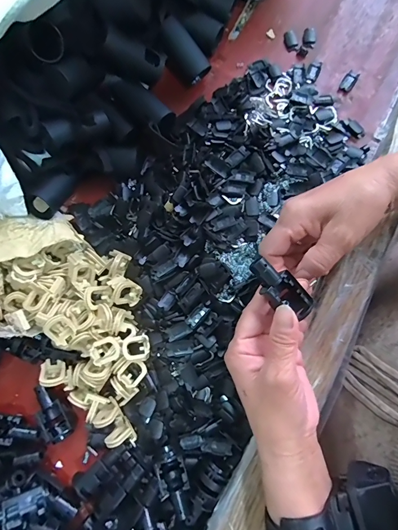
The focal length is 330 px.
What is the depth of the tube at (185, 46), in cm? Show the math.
Edges: (161, 25), (201, 78)
True size ~ 7.3 cm
Size in the image = sqrt((201 - 161)**2 + (78 - 25)**2) = 66 px
Depth = focal length * true size / size in the image = 330 * 7.3 / 66 = 36.5 cm
